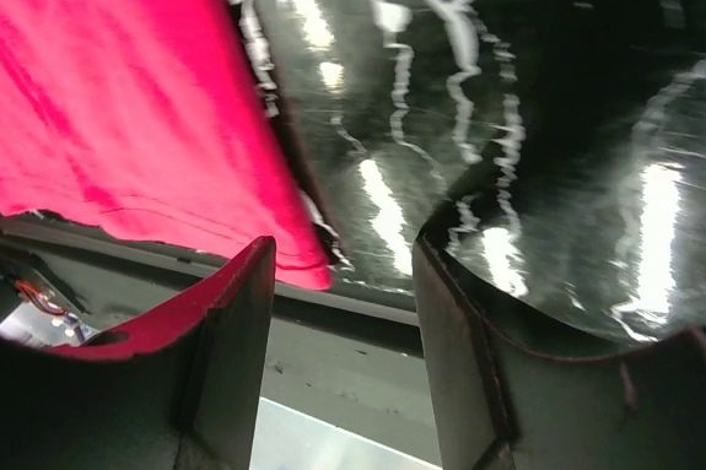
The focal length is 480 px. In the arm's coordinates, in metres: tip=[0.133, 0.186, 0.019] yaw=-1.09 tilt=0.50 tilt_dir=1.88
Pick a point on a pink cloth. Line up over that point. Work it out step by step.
Pink cloth: at (107, 112)
Spot straight below the gripper: (361, 221)
Gap right in the picture ≈ -0.095 m
Gap up in the picture ≈ 0.018 m
Picture right, in the arm's axes = (cos(yaw), sin(yaw)) = (cos(-1.09), sin(-1.09)) = (0.462, -0.887)
Picture up, in the arm's axes = (-sin(yaw), cos(yaw)) = (0.887, 0.462)
Move = gap right * picture right + gap up * picture up = -0.095 * (0.462, -0.887) + 0.018 * (0.887, 0.462) = (-0.028, 0.093) m
Target = tip + move = (0.133, 0.186) + (-0.028, 0.093) = (0.105, 0.279) m
Length of the move = sqrt((-0.028)^2 + 0.093^2) = 0.097 m
Lined up before moving (within 0.02 m)? 0.097 >= 0.02, so no
